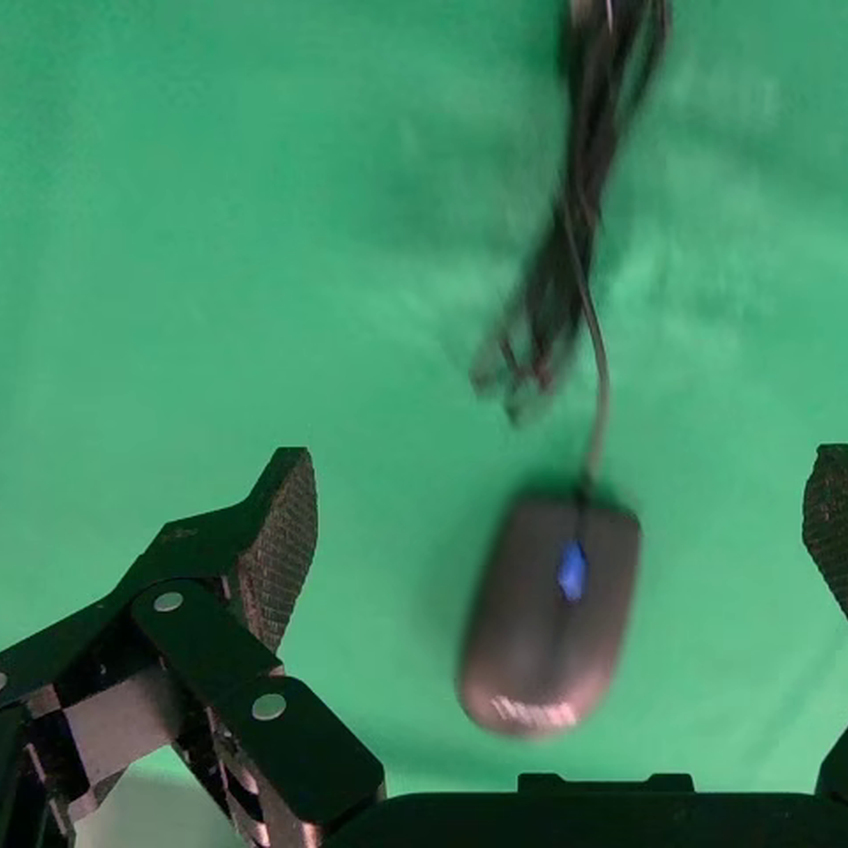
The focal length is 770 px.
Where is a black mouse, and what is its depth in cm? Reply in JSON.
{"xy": [559, 575], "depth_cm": 29.1}
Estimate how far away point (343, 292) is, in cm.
25.0
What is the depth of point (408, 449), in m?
0.269
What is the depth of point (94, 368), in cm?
24.9
